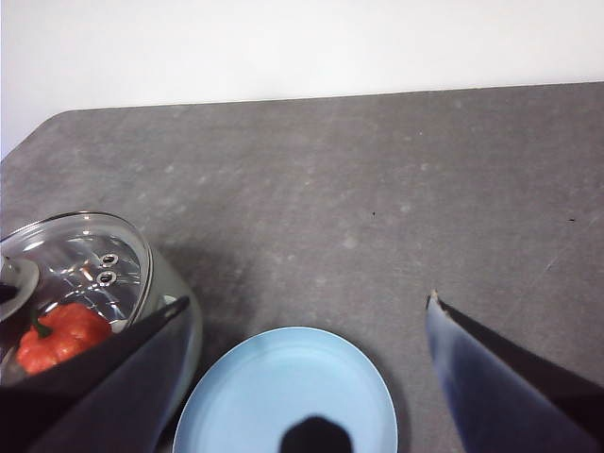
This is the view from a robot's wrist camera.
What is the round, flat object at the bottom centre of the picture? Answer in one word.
Plate
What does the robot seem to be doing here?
It seems to be moving its open gripper over a plate beside a pot, perhaps to handle one of them.
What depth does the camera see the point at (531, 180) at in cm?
Around 53.4 cm.
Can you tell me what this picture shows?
A gripper's dark, blurry fingers reach over a grey tabletop with a light blue plate and, on the left, a pot with a clear lid and a red-orange pumpkin-like object.
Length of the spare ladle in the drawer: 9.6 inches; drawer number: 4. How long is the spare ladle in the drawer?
9.6 inches
